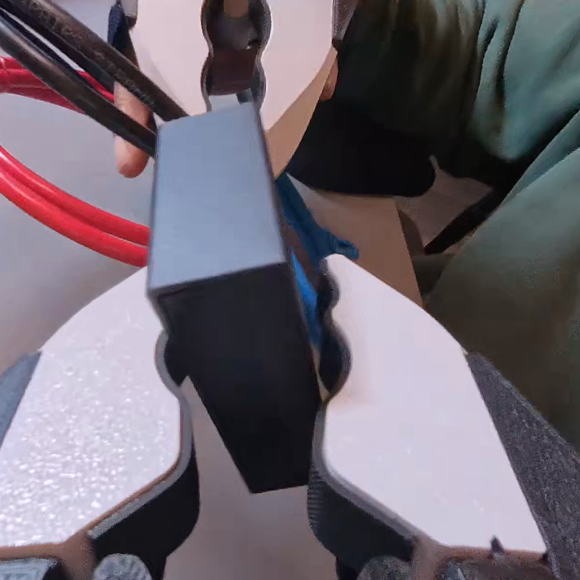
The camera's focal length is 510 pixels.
Estimate how far from the lens the black switch at (227, 300) is.
86 millimetres
From where this photo was taken, how far away is the point at (125, 408)?
80 millimetres
From this vantage point, how far off is the point at (351, 318)?
104 millimetres
